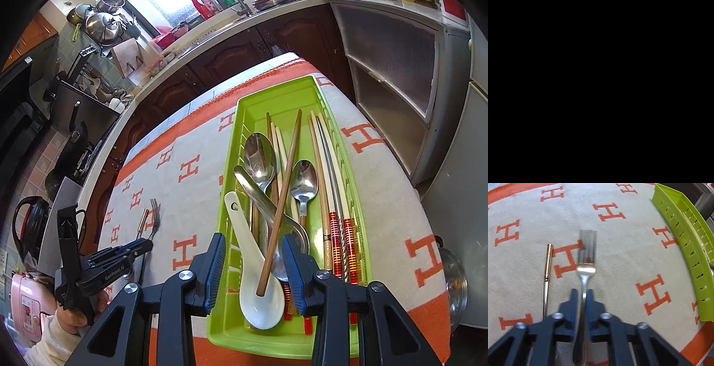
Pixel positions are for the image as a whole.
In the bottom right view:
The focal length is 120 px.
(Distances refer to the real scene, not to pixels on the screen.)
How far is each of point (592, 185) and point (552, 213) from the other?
0.125m

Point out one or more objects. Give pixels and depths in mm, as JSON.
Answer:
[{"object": "thin gold-handled utensil", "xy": [548, 262], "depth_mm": 134}, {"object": "steel fork", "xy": [587, 262], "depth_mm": 145}, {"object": "green tray", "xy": [684, 231], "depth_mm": 170}]

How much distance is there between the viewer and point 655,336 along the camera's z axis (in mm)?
65

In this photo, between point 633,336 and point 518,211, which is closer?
point 633,336

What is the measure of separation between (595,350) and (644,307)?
0.251ft

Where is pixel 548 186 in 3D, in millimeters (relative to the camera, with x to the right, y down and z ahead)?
(-106, -188, 188)

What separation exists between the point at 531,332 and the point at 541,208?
0.191 metres

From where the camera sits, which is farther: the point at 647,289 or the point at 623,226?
the point at 623,226

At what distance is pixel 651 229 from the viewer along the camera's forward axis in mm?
190

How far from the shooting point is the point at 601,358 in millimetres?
112

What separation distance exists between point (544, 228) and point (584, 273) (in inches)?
3.50

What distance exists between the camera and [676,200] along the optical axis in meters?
0.237

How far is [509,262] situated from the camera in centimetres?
12.4

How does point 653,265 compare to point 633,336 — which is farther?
point 653,265

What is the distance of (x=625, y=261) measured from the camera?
157 millimetres

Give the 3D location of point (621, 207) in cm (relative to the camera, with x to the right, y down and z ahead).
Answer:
(4.3, -12.1, 19.6)

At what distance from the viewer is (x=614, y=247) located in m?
0.161

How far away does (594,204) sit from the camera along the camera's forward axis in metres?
0.186
